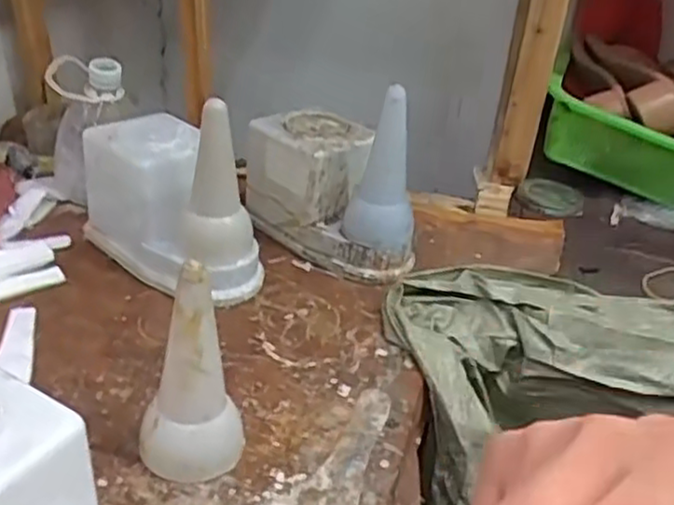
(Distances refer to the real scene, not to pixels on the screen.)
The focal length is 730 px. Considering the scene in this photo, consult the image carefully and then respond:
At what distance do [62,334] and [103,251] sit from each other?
0.450ft

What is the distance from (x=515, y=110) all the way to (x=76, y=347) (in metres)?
0.58

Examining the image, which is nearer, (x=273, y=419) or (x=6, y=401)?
(x=6, y=401)

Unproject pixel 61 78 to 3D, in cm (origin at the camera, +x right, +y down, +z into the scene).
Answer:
(-28.6, -18.0, 75.8)

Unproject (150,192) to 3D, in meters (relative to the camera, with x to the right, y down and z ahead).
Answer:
(-0.170, -0.055, 0.666)

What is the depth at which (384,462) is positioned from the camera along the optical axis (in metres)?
0.52

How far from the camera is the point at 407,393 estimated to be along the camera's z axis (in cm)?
58.5

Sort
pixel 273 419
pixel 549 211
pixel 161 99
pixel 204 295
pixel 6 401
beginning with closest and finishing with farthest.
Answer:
pixel 6 401 < pixel 204 295 < pixel 273 419 < pixel 549 211 < pixel 161 99

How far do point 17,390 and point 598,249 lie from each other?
2.064 ft

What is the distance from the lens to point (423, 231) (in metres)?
0.81

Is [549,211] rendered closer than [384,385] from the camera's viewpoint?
No

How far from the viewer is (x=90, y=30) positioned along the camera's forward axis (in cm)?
114.2

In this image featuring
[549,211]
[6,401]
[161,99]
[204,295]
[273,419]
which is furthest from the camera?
[161,99]

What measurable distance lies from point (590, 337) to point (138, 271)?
0.42 m

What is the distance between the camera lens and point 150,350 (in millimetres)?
598

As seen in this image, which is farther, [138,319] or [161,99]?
[161,99]

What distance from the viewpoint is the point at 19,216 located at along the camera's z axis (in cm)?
77.4

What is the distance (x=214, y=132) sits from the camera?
24.93 inches

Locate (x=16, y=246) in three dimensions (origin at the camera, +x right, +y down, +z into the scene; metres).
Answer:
(-0.309, -0.006, 0.705)

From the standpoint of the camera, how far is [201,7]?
0.83 metres

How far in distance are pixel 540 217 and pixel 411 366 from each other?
0.34 m

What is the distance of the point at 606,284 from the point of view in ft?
2.46

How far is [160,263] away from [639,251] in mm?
524
